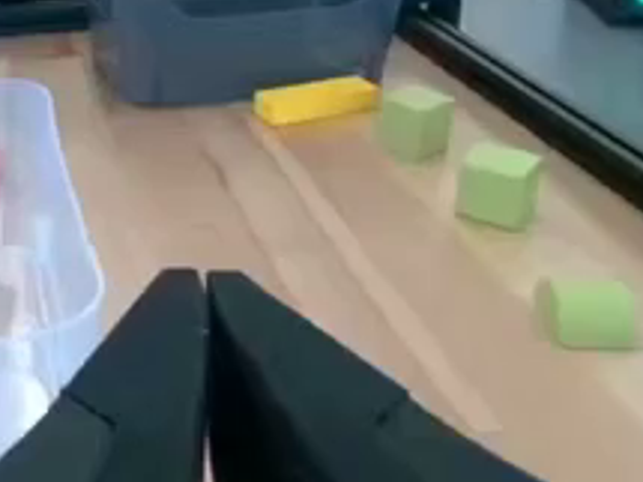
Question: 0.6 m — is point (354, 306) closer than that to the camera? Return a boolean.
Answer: True

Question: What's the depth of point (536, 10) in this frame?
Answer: ~3.295 m

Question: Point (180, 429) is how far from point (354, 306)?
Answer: ~0.360 m

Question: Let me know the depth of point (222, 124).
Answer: ~0.582 m

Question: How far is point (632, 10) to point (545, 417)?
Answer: ~3.203 m

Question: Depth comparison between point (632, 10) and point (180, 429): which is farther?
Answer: Point (632, 10)

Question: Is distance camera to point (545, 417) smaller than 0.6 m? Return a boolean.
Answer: True

